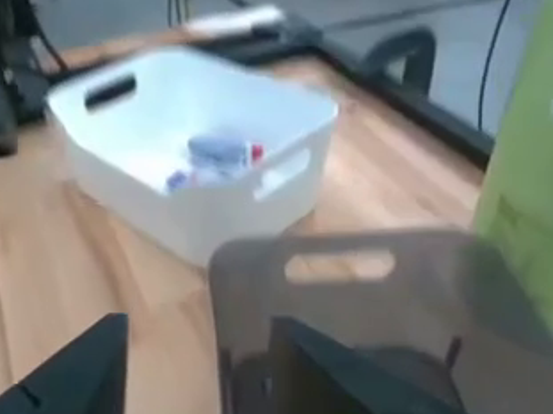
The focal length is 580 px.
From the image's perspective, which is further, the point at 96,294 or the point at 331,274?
the point at 96,294

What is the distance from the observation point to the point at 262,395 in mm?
318

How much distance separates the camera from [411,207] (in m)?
0.464

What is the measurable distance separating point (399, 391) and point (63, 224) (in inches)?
15.81

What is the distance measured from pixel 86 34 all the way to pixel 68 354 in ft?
10.387

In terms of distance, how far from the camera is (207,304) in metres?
0.372

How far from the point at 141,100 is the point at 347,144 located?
0.187 m

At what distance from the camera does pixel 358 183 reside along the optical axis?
48.9cm

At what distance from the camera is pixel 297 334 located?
9.6 centimetres

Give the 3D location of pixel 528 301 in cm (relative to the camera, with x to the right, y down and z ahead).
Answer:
(10.5, 4.1, 27.0)

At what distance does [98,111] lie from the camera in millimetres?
461

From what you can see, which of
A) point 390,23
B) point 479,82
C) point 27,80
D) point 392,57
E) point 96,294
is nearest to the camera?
point 96,294

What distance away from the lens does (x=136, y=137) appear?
493mm

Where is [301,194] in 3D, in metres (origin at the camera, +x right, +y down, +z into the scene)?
(0.015, -0.008, 0.426)

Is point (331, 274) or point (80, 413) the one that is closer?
point (80, 413)

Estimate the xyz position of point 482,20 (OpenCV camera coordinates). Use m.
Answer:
(0.998, -0.927, 3.198)

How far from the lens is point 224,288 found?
292 millimetres

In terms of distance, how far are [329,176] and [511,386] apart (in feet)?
0.813

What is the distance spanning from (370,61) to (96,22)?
9.271 ft

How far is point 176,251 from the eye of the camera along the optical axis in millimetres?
395

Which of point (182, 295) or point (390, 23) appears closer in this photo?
point (182, 295)

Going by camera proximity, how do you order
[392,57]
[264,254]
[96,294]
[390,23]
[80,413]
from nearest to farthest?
[80,413] < [264,254] < [96,294] < [392,57] < [390,23]

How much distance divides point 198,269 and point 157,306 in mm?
43
